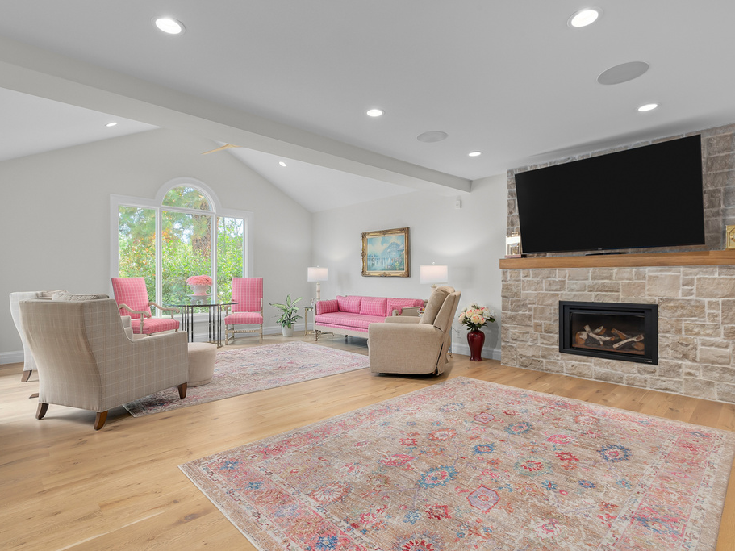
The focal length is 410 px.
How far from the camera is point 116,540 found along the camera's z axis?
1.67 metres

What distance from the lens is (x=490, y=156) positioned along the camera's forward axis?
186 inches

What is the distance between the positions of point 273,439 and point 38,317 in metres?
1.89

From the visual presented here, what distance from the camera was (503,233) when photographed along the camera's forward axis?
5.48 m

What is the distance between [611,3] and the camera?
82.0 inches

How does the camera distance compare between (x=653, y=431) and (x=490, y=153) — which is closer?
(x=653, y=431)

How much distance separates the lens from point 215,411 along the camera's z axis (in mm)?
3314

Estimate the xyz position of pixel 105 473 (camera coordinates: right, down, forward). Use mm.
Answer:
(-1452, 1094, 2258)

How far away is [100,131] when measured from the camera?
5.24 metres

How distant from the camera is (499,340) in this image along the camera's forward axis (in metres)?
5.50

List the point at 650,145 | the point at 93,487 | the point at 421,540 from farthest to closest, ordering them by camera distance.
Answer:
the point at 650,145 → the point at 93,487 → the point at 421,540

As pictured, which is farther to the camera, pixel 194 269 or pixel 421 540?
pixel 194 269

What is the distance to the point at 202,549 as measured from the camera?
5.27 feet

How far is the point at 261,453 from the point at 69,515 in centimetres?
95

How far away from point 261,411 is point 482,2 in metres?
3.11

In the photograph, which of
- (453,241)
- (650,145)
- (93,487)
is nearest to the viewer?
(93,487)

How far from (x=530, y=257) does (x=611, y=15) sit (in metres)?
3.10

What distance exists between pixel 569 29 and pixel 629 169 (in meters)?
2.29

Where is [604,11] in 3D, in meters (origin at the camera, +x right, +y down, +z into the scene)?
(1.24, -1.38, 2.15)

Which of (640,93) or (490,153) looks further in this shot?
(490,153)

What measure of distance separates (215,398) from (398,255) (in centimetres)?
404

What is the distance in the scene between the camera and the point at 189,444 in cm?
265

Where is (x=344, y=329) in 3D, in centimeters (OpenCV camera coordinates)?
(-37, 86, 651)
